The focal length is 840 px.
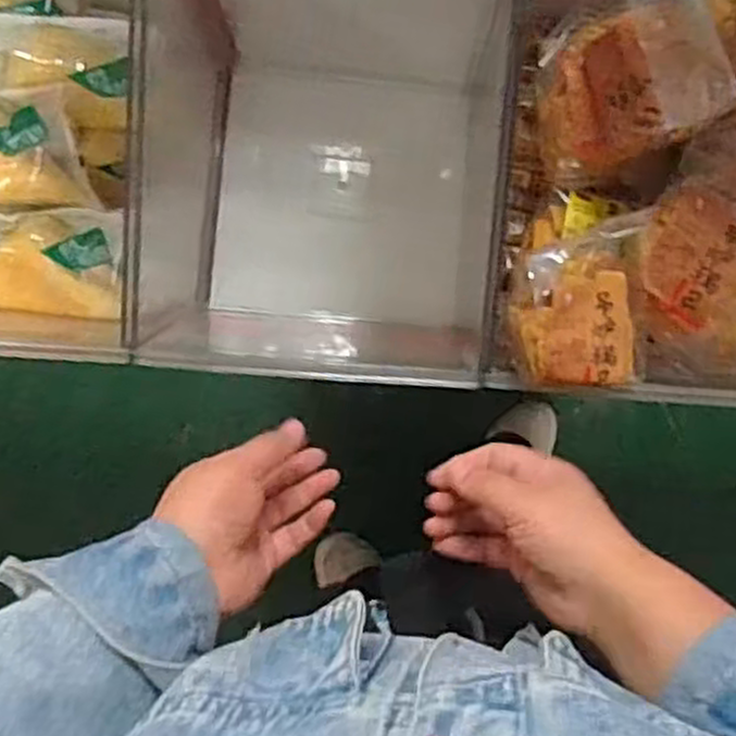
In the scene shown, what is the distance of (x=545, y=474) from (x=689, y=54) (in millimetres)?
259

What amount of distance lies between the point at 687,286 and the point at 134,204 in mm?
367

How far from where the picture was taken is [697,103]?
1.566 ft

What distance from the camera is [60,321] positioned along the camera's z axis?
0.705 metres

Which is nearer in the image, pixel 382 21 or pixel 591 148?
pixel 591 148

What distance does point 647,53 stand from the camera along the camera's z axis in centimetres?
46.4

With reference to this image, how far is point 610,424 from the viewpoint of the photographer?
4.989 feet

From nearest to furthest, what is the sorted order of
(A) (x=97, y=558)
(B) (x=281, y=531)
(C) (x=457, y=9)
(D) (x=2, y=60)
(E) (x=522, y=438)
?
1. (A) (x=97, y=558)
2. (B) (x=281, y=531)
3. (D) (x=2, y=60)
4. (C) (x=457, y=9)
5. (E) (x=522, y=438)

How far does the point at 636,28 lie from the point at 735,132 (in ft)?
0.356

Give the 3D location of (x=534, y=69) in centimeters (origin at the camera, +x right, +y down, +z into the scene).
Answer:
(12.2, -22.0, 59.6)

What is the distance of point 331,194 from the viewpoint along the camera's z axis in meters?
0.797

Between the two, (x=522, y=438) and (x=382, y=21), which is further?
(x=522, y=438)

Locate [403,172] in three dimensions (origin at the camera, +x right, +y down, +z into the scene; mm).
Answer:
(35, -188, 799)

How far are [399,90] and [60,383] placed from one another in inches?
39.78

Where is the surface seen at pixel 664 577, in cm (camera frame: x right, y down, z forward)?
(15.5, 10.9, 43.0)

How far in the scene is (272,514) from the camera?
55.6 centimetres

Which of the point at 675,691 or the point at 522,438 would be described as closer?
the point at 675,691

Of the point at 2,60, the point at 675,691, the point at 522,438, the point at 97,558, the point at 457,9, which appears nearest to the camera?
the point at 675,691

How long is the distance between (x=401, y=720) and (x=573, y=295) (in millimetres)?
315

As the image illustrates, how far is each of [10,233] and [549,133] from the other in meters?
0.414

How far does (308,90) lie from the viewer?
79.0 cm

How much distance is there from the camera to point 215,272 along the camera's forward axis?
77.8 cm

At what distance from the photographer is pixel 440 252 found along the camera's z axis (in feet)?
2.625
